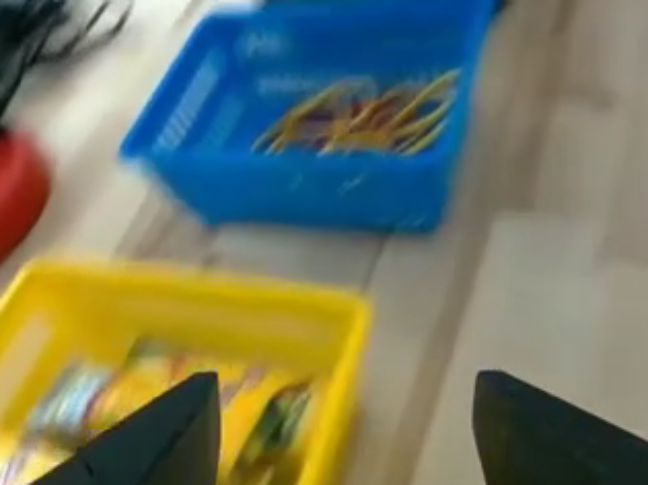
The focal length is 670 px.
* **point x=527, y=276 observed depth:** 274 millimetres
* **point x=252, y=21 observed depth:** 354 millimetres
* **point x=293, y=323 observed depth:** 237 millimetres
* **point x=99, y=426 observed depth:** 227 millimetres
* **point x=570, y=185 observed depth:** 299 millimetres
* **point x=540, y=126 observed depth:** 327 millimetres
